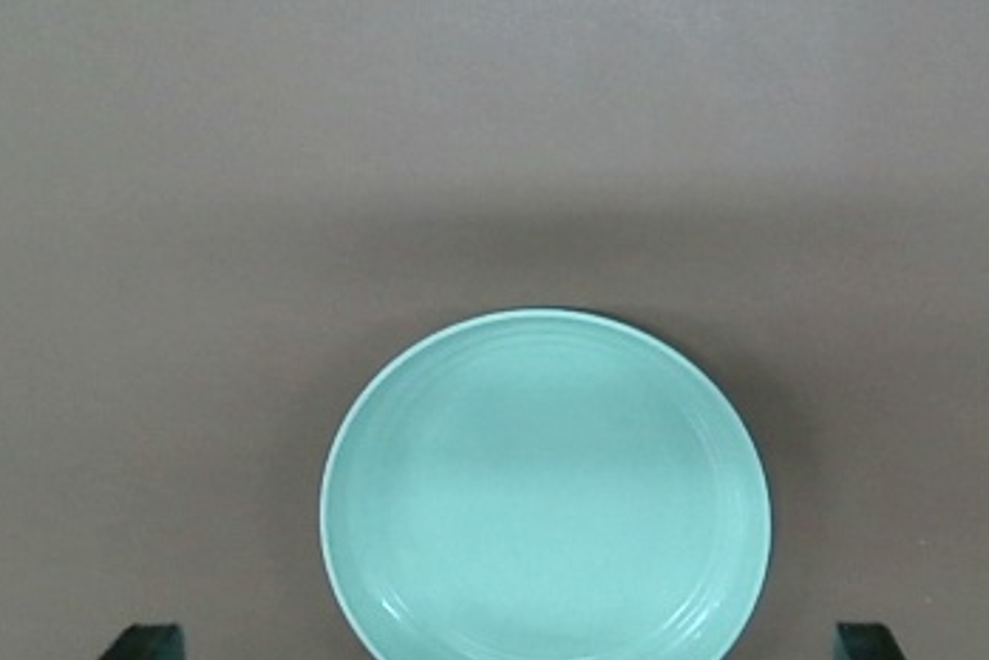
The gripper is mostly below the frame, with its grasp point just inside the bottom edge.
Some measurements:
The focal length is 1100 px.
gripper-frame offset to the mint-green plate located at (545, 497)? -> left by 0.7 centimeters, down by 8.7 centimeters and forward by 32.9 centimeters
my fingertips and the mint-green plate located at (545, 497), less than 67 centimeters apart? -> yep
